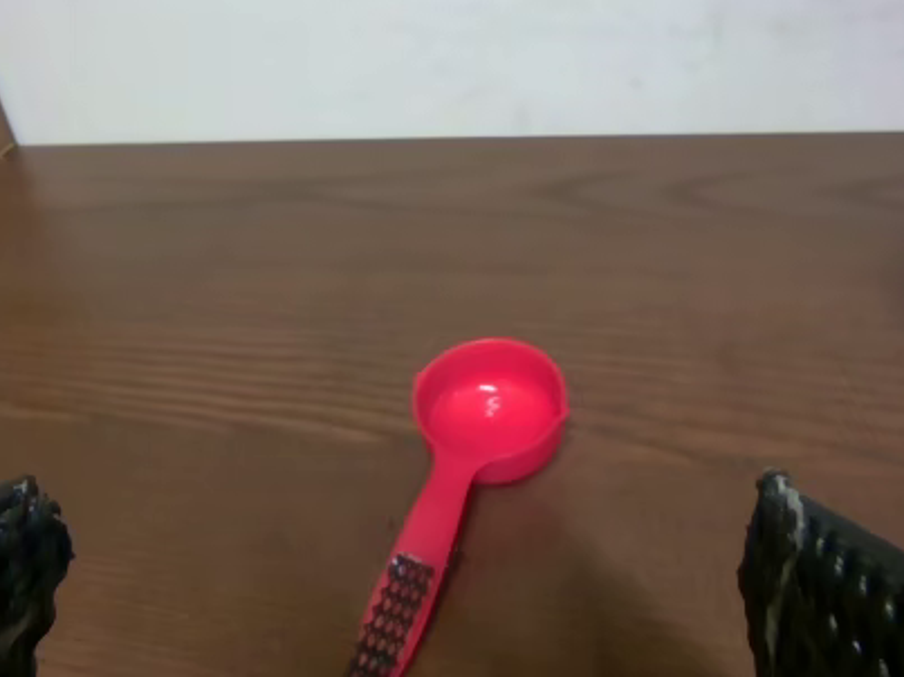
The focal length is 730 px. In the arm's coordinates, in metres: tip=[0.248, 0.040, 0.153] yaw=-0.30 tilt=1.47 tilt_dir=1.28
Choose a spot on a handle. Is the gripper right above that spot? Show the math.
Handle: pixel (400, 601)
Where the gripper would land: below the image
Gap right in the image ≈ -0.018 m
Gap up in the image ≈ 0.088 m
Image right, in the arm's axes = (cos(yaw), sin(yaw)) = (cos(-0.30), sin(-0.30)) = (0.955, -0.296)
Image up, in the arm's axes = (-sin(yaw), cos(yaw)) = (0.296, 0.955)
Move = gap right × image right + gap up × image up = -0.018 × (0.955, -0.296) + 0.088 × (0.296, 0.955) = (0.009, 0.089) m
Goal = tip + move = (0.248, 0.040) + (0.009, 0.089) = (0.257, 0.129) m
Length of the move = √(0.009² + 0.089²) = 0.089 m
Lined up (within 0.02 m)? 0.089 ≥ 0.02, so no
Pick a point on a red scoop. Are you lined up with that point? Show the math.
Red scoop: pixel (490, 406)
Where the gripper would land: below the image
Gap right in the image ≈ 0.021 m
Gap up in the image ≈ 0.182 m
Image right, in the arm's axes = (cos(yaw), sin(yaw)) = (cos(-0.30), sin(-0.30)) = (0.955, -0.296)
Image up, in the arm's axes = (-sin(yaw), cos(yaw)) = (0.296, 0.955)
Move = gap right × image right + gap up × image up = 0.021 × (0.955, -0.296) + 0.182 × (0.296, 0.955) = (0.074, 0.168) m
Goal = tip + move = (0.248, 0.040) + (0.074, 0.168) = (0.322, 0.208) m
Length of the move = √(0.074² + 0.168²) = 0.184 m
Lined up (within 0.02 m)? 0.184 ≥ 0.02, so no
